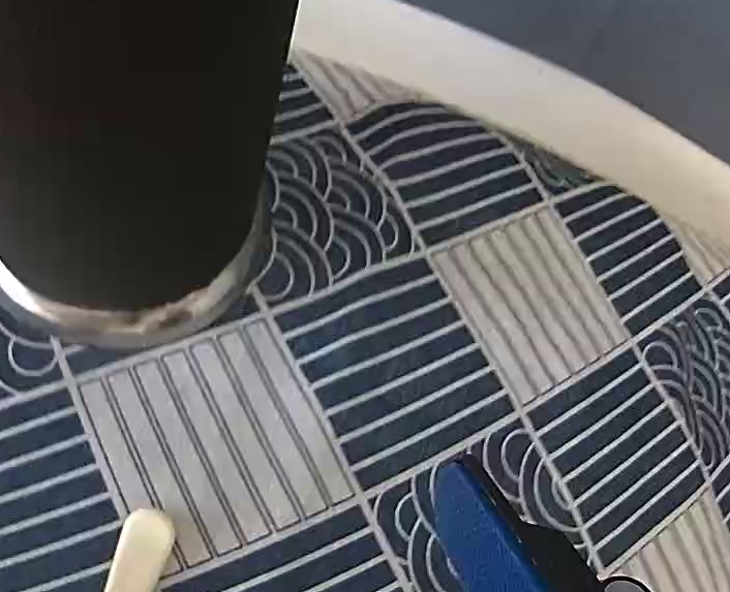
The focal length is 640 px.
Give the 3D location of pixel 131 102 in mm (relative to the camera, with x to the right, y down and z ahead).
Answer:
(-49, -42, 126)

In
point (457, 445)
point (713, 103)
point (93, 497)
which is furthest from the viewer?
point (713, 103)

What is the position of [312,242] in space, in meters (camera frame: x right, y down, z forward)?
(-0.020, -0.021, 0.251)

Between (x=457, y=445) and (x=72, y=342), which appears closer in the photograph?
(x=72, y=342)

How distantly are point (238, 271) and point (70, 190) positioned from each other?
88 mm

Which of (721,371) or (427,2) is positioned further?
(427,2)

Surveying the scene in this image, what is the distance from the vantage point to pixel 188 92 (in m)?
0.132

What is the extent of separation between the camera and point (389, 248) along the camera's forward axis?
259 millimetres

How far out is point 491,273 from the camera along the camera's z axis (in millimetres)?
269

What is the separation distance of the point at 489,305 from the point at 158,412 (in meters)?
0.138

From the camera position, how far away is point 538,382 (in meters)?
0.251

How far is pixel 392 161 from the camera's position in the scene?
280 millimetres

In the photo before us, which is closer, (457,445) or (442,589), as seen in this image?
(442,589)

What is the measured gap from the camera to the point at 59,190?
0.148 m

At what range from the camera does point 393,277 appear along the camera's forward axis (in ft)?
0.832

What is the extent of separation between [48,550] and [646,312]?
0.888ft

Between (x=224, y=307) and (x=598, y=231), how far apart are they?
185 mm

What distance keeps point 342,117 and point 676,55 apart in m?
0.193

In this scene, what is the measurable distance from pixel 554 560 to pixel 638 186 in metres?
0.292

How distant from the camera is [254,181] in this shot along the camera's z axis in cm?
19.8

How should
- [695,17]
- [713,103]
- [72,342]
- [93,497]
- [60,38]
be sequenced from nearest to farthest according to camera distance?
[60,38], [93,497], [72,342], [695,17], [713,103]

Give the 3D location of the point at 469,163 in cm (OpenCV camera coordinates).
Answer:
(5.1, -6.1, 29.2)

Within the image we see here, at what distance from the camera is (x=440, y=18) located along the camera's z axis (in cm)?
32.9
